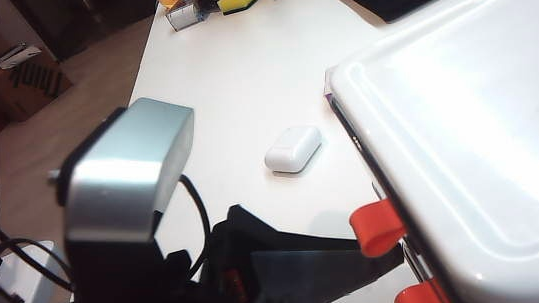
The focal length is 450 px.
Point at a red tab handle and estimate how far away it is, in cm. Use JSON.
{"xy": [377, 225], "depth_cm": 14.4}
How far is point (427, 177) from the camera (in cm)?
11.9
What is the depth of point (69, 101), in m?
3.697
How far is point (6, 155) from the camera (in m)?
3.299
